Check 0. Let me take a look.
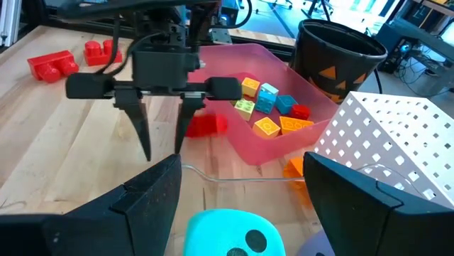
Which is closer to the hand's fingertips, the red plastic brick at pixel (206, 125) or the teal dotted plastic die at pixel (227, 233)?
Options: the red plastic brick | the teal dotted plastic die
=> the teal dotted plastic die
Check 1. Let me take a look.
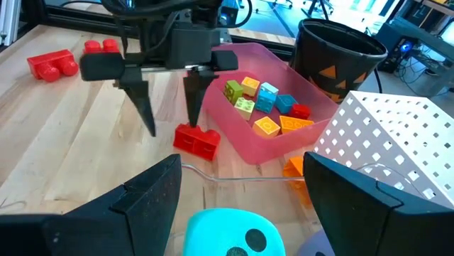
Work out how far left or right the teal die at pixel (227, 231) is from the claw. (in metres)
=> left by 0.010 metres
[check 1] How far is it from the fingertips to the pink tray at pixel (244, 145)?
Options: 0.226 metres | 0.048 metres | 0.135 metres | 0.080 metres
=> 0.226 metres
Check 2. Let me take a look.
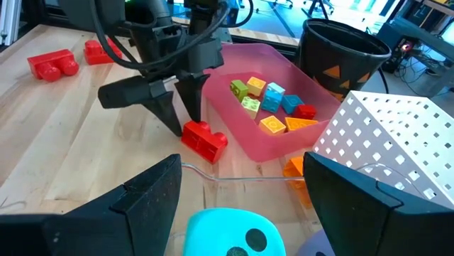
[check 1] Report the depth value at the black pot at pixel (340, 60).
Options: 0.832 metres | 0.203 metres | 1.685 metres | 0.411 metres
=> 0.411 metres
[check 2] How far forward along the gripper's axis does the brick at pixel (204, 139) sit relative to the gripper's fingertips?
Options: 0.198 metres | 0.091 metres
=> 0.198 metres
